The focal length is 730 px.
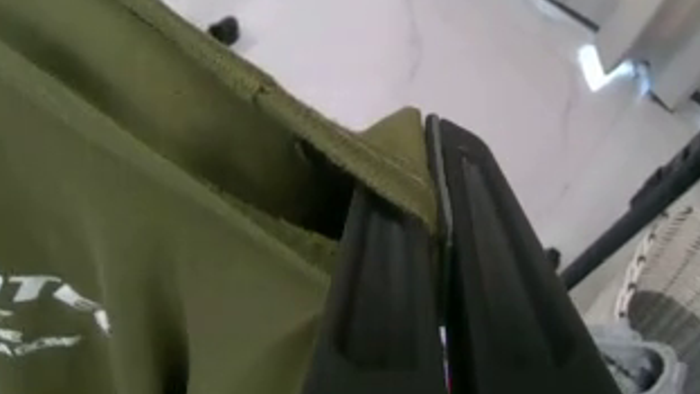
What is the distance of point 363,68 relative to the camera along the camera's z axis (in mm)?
1404

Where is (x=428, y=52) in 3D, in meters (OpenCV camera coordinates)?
(0.156, -0.287, 1.455)

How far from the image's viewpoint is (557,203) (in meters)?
1.334

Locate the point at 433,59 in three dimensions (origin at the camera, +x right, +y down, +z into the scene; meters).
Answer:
(0.164, -0.272, 1.449)

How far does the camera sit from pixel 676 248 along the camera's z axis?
86.7 cm

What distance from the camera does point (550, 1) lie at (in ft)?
5.180

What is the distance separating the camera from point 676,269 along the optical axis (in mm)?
889

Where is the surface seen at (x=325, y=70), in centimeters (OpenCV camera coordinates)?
(-4.7, -23.8, 138.5)

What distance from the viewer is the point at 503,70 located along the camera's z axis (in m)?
1.467

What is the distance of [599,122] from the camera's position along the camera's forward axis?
1.448 m

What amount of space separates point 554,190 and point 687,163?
2.102ft

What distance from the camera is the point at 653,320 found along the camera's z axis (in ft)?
3.118

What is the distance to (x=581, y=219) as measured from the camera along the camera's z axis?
1.327 metres
